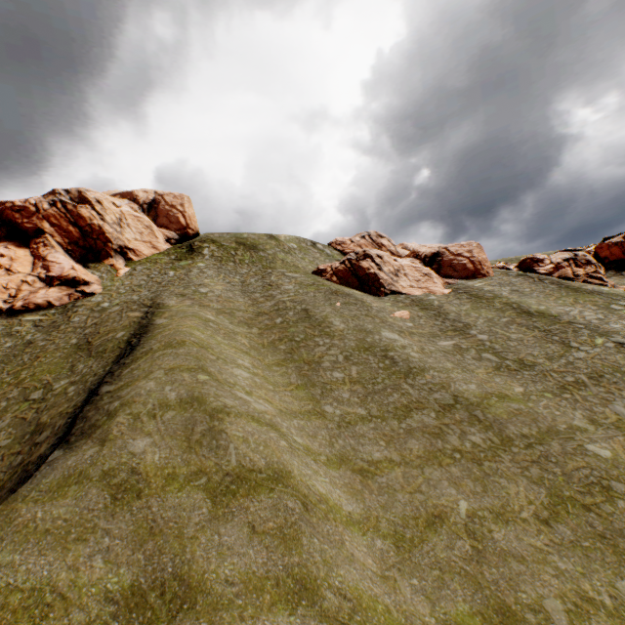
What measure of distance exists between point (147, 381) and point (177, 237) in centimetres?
4226

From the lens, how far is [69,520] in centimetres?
959

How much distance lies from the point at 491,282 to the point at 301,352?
29246 millimetres

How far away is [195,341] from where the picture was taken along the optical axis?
20.8m

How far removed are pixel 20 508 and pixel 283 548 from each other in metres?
8.34

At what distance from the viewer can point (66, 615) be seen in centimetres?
784

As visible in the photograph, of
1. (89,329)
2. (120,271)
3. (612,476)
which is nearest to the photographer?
(612,476)

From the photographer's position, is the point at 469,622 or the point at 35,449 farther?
the point at 35,449

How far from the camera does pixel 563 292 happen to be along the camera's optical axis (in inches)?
1375

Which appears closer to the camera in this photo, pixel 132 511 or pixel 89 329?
pixel 132 511

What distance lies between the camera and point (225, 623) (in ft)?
25.9

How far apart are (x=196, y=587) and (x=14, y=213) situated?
159 ft

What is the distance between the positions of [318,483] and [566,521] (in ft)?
35.4

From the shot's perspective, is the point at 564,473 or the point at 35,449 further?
the point at 35,449

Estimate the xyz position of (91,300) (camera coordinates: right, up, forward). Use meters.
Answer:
(-24.55, 1.35, 34.69)

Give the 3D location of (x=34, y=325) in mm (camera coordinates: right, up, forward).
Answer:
(-27019, -1282, 30391)

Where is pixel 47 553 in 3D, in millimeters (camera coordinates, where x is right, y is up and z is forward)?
(-7490, -6800, 8828)

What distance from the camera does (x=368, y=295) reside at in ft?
130

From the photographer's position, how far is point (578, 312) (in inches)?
1195

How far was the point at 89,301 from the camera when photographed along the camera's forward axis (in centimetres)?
3453

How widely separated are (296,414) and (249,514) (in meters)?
7.48

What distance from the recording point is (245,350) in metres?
24.2

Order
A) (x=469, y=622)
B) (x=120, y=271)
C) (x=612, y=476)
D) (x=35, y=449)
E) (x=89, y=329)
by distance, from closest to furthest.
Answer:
(x=469, y=622) → (x=612, y=476) → (x=35, y=449) → (x=89, y=329) → (x=120, y=271)
